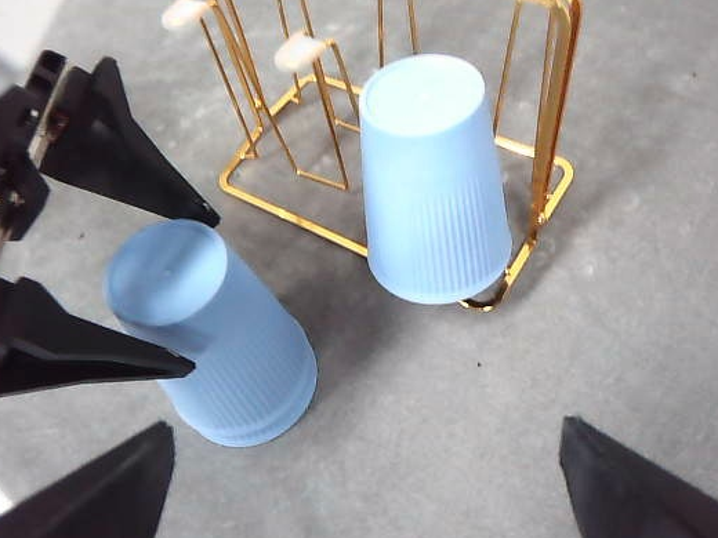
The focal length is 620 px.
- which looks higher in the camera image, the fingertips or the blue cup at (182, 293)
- the blue cup at (182, 293)
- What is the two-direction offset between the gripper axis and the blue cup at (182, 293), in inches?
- 3.1 inches to the left, then 1.0 inches down
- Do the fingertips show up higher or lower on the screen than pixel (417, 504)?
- higher
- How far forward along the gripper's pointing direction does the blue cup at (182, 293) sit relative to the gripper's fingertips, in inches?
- 5.7 inches
